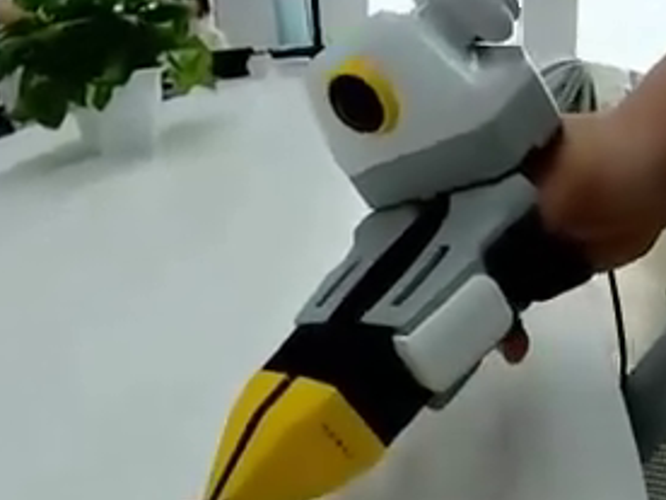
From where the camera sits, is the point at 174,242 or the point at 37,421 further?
the point at 174,242

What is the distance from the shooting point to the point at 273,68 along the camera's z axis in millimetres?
1990

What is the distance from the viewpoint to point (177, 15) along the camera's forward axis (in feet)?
2.289

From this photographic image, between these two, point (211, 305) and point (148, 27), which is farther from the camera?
point (148, 27)

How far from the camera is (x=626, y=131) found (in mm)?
172

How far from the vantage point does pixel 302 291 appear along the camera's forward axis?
33.3 centimetres

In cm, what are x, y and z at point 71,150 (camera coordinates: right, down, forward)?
(-44.4, -18.9, 79.7)

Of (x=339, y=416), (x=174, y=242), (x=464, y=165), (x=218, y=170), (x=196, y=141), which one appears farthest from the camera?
(x=196, y=141)

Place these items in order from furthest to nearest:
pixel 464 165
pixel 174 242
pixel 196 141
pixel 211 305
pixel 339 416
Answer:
pixel 196 141 > pixel 174 242 > pixel 211 305 > pixel 464 165 > pixel 339 416

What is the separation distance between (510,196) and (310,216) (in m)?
0.319

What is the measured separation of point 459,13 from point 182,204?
396 mm

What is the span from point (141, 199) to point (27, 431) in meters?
0.348

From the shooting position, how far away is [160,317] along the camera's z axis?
303 millimetres

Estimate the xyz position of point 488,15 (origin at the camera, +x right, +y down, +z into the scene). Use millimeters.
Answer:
(51, -78, 150)

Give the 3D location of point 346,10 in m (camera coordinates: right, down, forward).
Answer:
(0.194, -2.553, 5.024)

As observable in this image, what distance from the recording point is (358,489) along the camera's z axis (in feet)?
0.611

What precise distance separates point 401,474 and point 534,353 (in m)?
0.123

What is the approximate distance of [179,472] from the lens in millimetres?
190

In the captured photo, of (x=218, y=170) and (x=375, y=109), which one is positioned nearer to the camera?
(x=375, y=109)

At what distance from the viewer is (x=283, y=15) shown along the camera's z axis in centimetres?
189.2

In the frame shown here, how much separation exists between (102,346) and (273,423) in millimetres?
187

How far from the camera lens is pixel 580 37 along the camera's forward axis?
15.220ft

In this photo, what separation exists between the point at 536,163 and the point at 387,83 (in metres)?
0.057
